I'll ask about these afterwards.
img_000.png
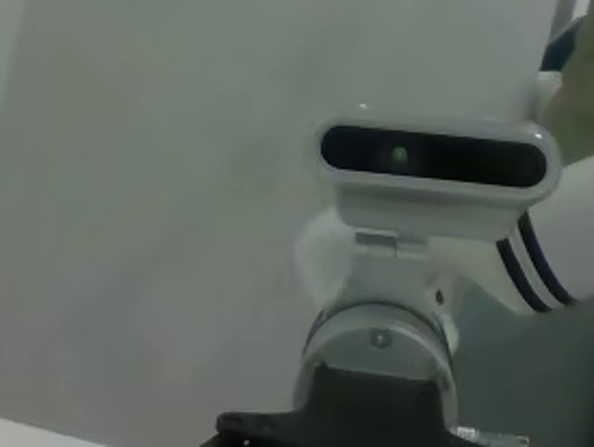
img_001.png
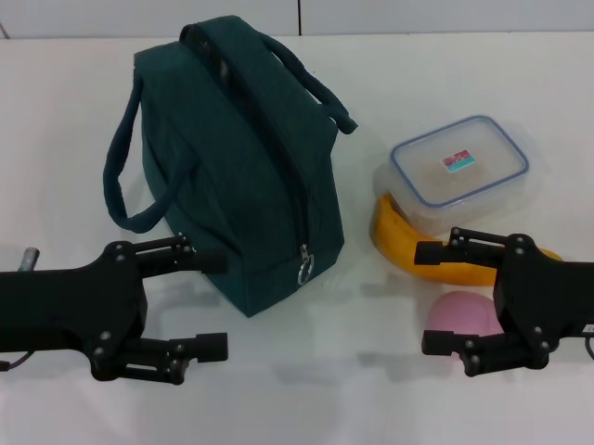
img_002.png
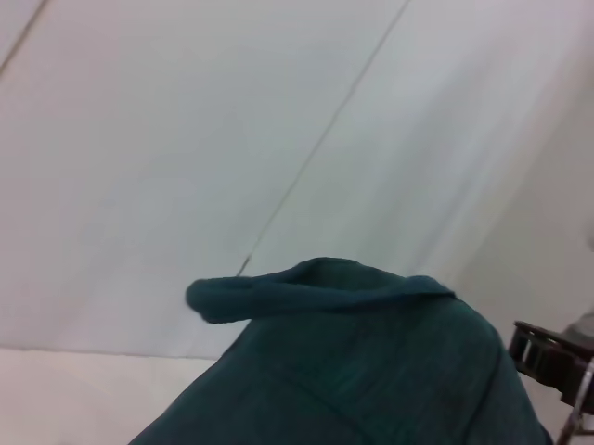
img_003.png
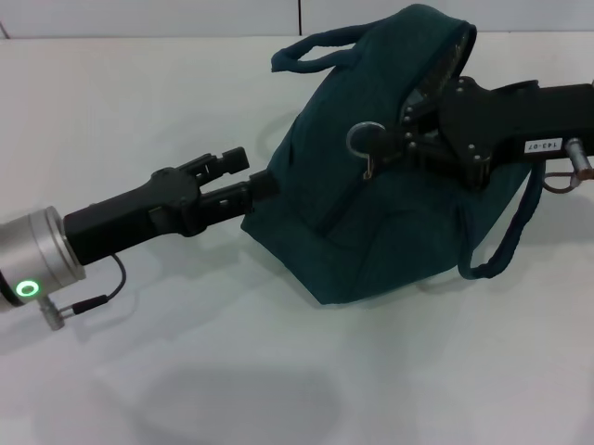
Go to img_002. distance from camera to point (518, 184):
1.67 meters.
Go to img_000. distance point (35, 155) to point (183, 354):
0.34 meters.
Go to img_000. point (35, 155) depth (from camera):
1.77 meters.
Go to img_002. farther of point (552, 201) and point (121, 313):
Point (552, 201).
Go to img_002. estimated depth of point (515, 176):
1.59 meters.
